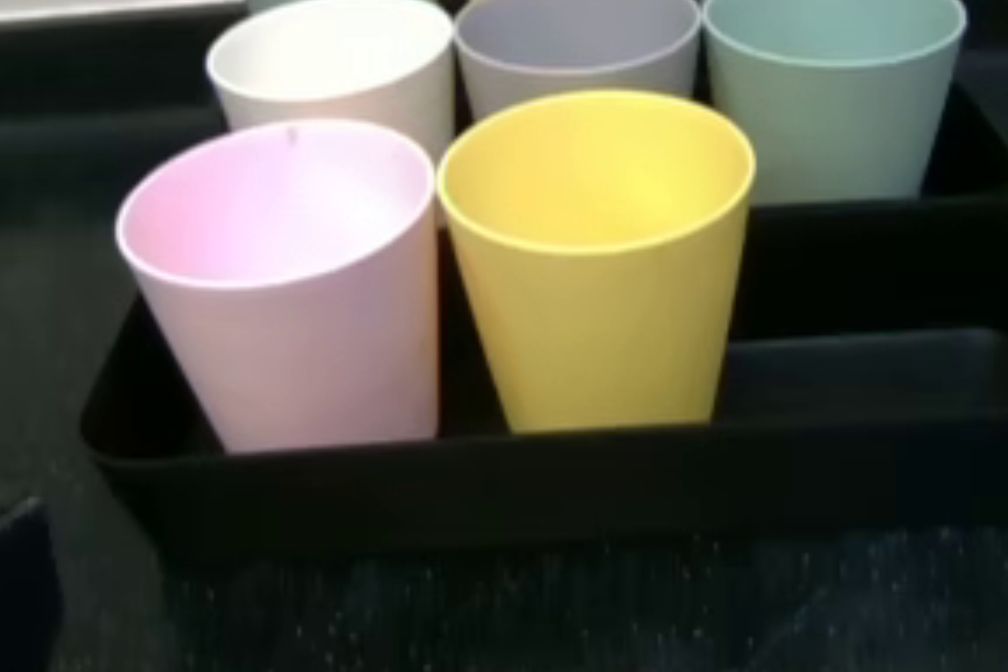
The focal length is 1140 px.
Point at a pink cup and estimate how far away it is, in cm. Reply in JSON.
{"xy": [274, 225], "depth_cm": 31.1}
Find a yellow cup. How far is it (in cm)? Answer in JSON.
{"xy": [596, 180], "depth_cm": 31.8}
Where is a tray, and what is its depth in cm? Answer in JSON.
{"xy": [946, 355], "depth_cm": 34.6}
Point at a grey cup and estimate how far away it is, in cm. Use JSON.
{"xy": [586, 33], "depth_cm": 38.8}
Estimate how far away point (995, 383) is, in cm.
33.6
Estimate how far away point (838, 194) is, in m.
0.35
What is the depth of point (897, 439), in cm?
27.2
